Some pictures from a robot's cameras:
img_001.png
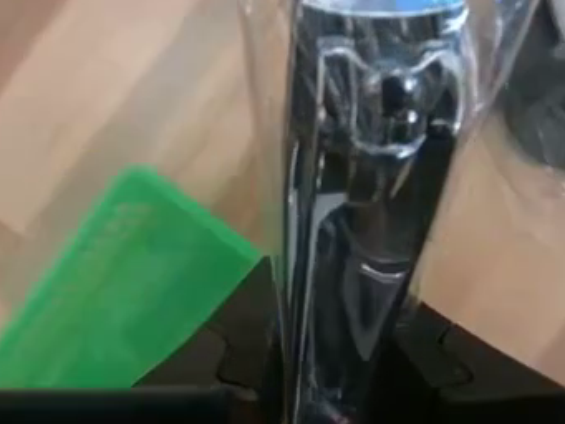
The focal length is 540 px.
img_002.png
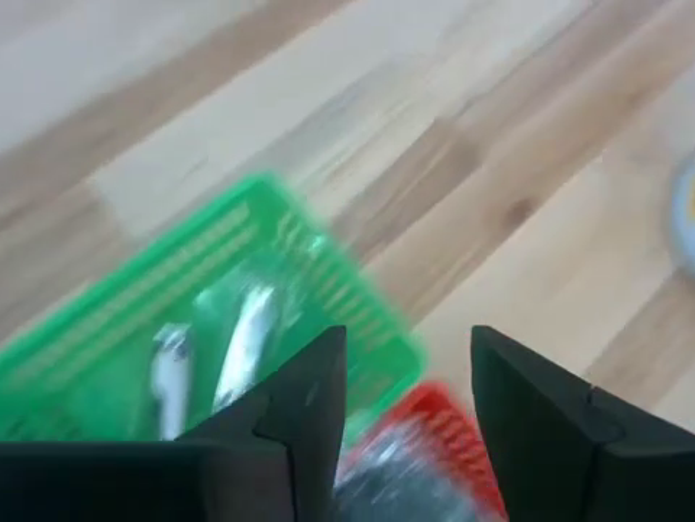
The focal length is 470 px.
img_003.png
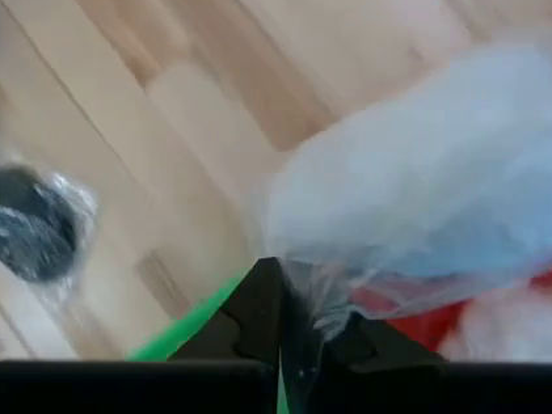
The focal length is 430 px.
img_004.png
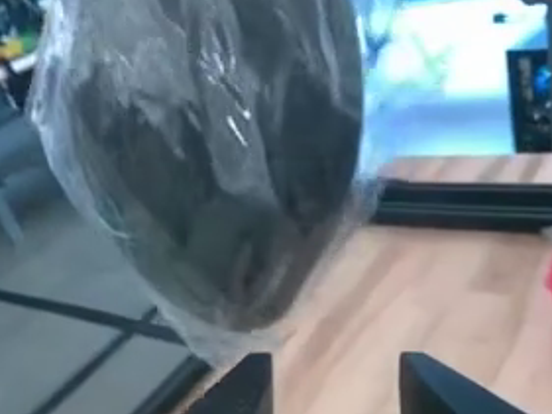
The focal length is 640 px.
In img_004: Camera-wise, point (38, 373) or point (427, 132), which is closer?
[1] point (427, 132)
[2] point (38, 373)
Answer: 2
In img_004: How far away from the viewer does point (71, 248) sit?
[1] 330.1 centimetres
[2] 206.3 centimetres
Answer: 1
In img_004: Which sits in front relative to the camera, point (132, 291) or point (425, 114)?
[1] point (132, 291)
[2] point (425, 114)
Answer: 1
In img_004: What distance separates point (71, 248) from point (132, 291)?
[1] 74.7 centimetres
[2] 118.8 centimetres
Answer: 1
